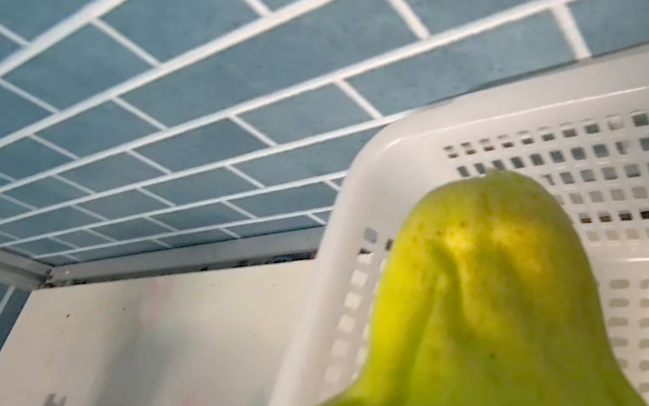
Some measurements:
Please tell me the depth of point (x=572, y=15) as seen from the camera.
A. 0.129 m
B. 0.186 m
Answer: B. 0.186 m
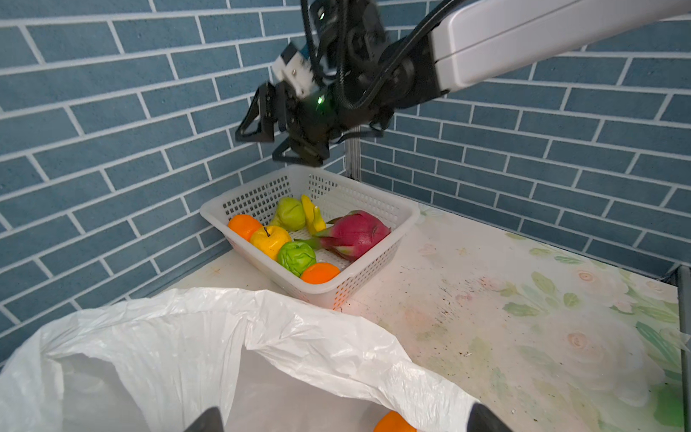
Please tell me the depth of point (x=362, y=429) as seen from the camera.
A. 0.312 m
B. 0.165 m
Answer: A. 0.312 m
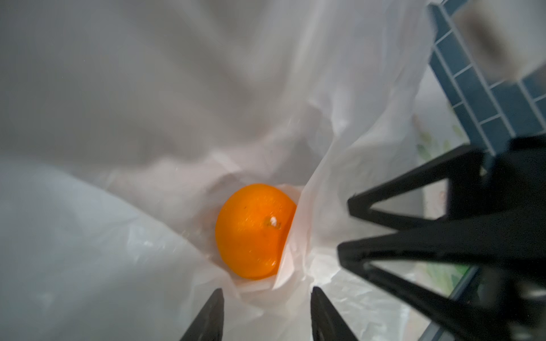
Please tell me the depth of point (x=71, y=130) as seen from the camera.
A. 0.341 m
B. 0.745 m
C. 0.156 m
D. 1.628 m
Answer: C. 0.156 m
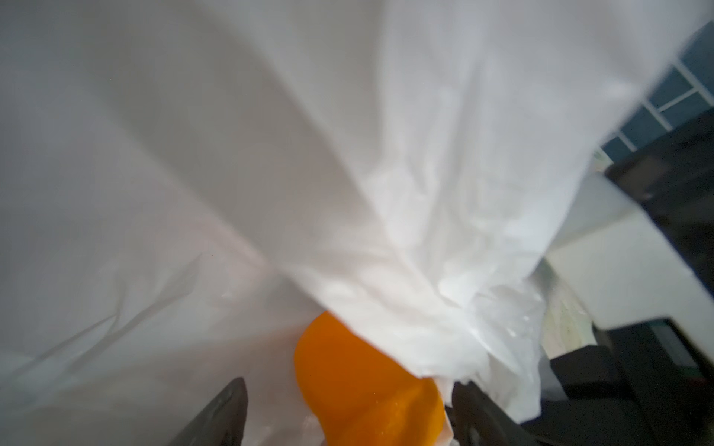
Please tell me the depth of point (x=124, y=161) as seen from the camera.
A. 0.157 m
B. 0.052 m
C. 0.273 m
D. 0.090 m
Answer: A. 0.157 m
